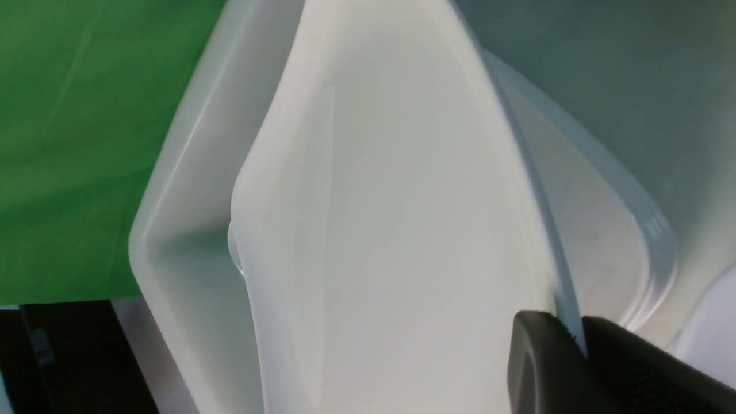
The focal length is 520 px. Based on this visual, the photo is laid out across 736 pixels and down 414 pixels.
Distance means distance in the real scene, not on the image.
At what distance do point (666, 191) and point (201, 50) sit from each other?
0.300m

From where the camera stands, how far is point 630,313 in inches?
11.31

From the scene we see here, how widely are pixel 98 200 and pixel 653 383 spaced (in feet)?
1.293

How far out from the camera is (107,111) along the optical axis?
0.341 m

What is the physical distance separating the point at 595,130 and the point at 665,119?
1.49 inches

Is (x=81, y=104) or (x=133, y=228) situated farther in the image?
(x=133, y=228)

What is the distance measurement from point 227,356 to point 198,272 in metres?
0.078

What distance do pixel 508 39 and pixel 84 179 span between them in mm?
310

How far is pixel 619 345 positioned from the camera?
8.7 cm

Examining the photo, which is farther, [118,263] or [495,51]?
[118,263]

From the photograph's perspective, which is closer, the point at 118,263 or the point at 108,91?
the point at 108,91

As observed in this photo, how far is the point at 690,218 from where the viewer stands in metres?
0.284

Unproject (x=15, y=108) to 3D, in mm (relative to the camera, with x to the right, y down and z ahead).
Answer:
(-208, -61, 306)

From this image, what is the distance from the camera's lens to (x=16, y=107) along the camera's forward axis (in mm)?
306

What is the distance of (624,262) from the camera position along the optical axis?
288mm

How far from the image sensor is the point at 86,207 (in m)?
0.385

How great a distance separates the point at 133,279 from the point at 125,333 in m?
0.325

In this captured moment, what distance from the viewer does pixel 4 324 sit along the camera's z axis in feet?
3.246

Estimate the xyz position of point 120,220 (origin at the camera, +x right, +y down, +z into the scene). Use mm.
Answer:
(-196, 6, 411)

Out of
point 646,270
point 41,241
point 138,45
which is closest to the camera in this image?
point 646,270

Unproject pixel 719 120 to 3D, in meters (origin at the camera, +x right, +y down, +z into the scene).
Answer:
(0.186, -0.049, 0.277)

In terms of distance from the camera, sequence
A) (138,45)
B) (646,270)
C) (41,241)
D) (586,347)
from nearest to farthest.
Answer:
(586,347) → (646,270) → (138,45) → (41,241)

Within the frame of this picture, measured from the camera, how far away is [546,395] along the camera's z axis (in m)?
0.079
